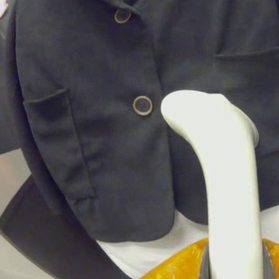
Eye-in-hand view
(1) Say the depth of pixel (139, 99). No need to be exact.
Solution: 25 centimetres
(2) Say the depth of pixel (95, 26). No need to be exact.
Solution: 23 centimetres
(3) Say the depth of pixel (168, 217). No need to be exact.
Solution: 28 centimetres
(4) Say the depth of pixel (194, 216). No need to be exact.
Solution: 28 centimetres
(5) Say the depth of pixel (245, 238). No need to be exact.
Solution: 10 centimetres
